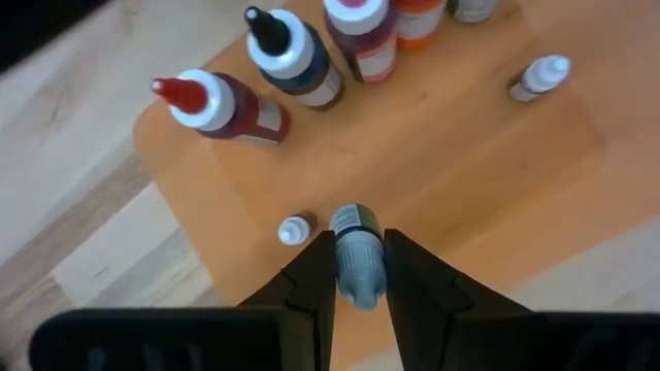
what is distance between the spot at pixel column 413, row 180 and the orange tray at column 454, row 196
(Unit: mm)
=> 30 millimetres
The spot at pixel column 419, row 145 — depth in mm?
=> 233 millimetres
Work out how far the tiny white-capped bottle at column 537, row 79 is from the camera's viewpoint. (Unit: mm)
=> 184 millimetres
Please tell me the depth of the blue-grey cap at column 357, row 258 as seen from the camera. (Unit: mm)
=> 99 millimetres
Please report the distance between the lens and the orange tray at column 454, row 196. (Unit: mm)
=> 232 millimetres
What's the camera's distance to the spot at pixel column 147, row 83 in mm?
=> 269 millimetres
